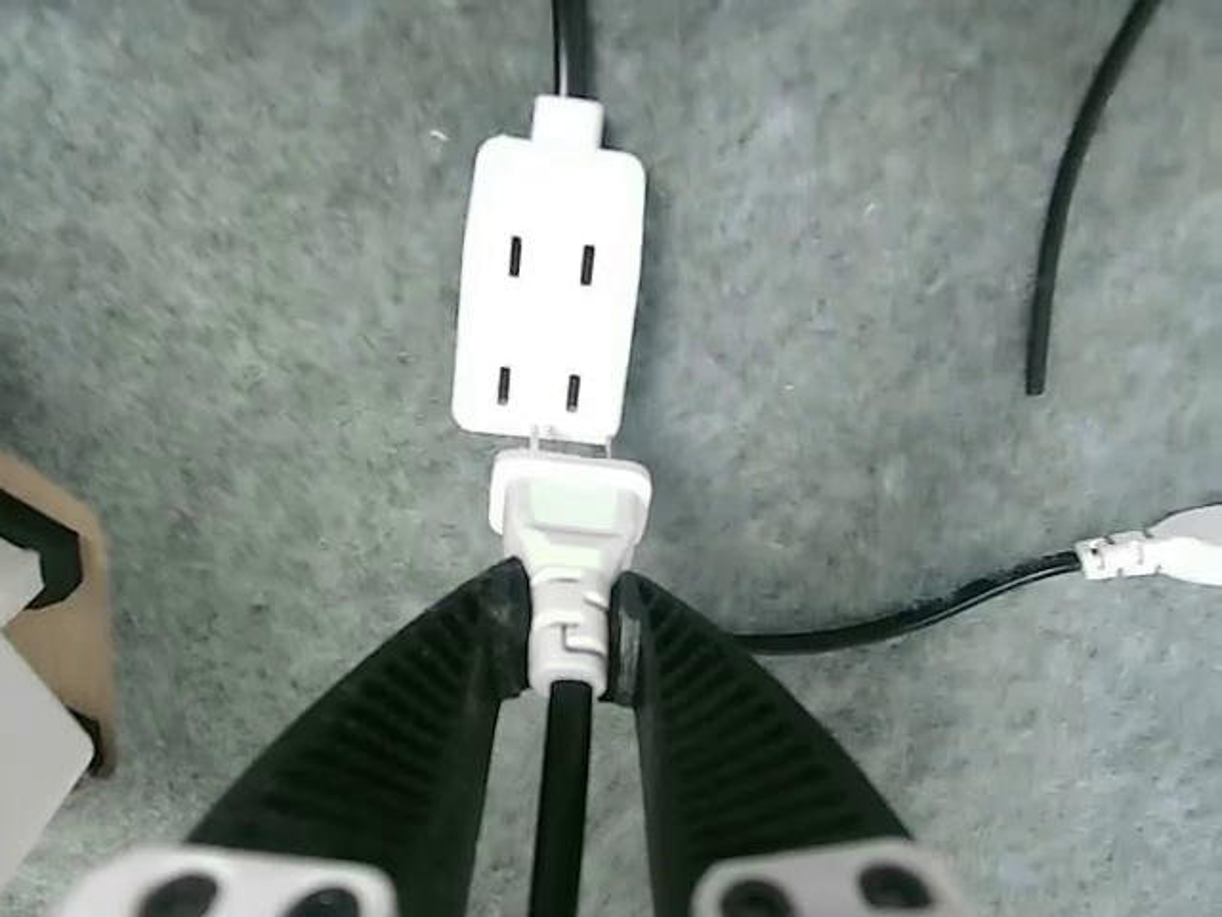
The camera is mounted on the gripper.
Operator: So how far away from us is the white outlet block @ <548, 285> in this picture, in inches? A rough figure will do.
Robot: 6 inches
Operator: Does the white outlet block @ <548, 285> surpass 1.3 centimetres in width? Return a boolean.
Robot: True
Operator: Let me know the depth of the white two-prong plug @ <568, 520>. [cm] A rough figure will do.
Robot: 14 centimetres
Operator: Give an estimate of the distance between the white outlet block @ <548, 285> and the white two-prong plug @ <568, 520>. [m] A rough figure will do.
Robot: 0.04 metres
